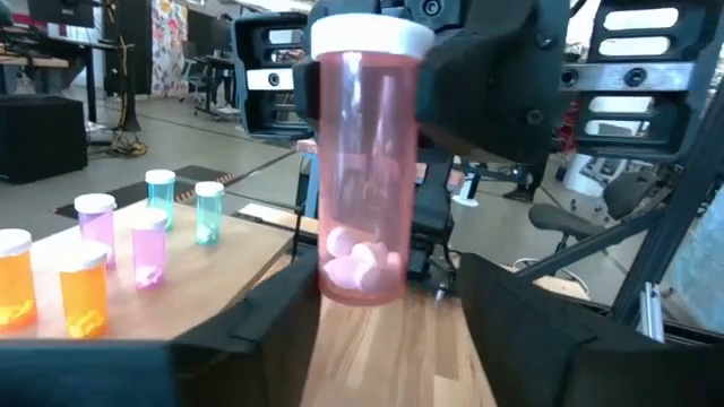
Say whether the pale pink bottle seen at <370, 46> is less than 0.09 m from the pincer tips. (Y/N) Y
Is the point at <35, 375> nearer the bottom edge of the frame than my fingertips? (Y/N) Y
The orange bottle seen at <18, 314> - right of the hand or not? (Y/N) N
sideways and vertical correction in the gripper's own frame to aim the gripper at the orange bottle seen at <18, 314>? 0.234 m left and 0.091 m down
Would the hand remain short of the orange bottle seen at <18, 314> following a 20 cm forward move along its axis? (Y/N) N
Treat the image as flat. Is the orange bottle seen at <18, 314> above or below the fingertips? below
